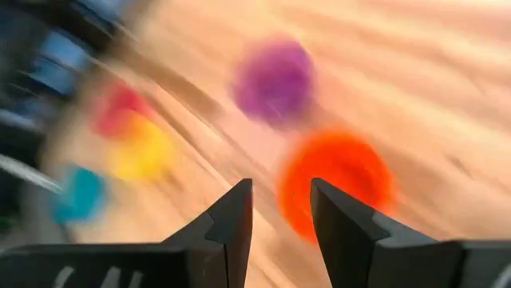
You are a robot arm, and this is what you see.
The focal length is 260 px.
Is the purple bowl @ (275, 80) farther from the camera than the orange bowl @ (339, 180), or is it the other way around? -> The purple bowl is further.
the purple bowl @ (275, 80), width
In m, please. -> Maybe 0.125 meters.
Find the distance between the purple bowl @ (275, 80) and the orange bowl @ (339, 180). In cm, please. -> That's roughly 18.4 centimeters.
